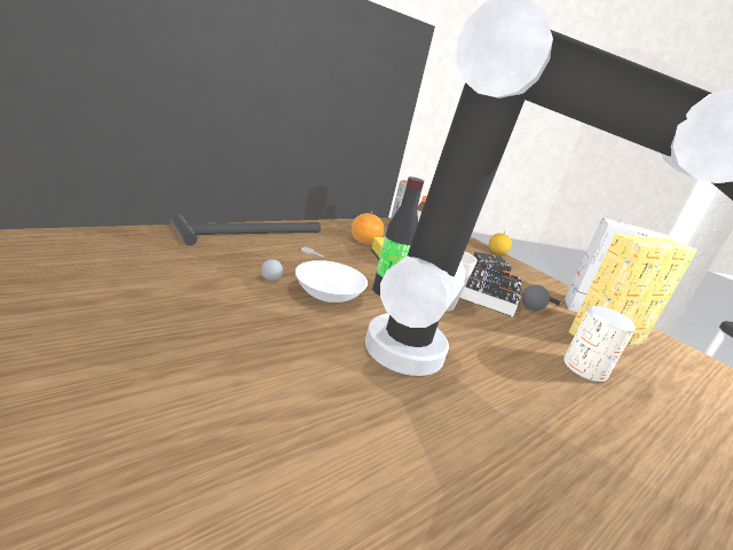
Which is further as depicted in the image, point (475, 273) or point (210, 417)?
point (475, 273)

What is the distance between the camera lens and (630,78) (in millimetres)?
464

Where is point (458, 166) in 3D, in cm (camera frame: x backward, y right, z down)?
(-52.7, 11.3, -13.3)

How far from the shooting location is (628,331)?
67.9 cm

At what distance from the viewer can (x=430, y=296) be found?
57.7 cm

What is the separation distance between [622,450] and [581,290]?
1.482 ft

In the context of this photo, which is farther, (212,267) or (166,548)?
(212,267)

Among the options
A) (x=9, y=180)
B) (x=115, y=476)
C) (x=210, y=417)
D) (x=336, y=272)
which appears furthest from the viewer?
(x=9, y=180)

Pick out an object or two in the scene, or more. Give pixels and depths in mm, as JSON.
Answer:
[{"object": "bowl", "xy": [330, 281], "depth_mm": 837}, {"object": "box", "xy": [493, 261], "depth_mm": 1088}, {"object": "bottle", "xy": [400, 230], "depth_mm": 783}, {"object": "hammer", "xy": [237, 228], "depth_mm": 952}]

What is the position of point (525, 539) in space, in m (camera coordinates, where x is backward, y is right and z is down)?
(-0.426, 0.157, 0.262)

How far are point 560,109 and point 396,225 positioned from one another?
347 mm

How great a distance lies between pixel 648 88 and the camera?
465mm

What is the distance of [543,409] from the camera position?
62.3 centimetres

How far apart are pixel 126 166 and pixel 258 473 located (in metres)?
0.884

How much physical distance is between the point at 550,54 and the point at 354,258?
605mm

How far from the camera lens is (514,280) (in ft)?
3.272

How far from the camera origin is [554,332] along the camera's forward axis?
0.860 m

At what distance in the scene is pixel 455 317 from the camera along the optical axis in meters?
0.825
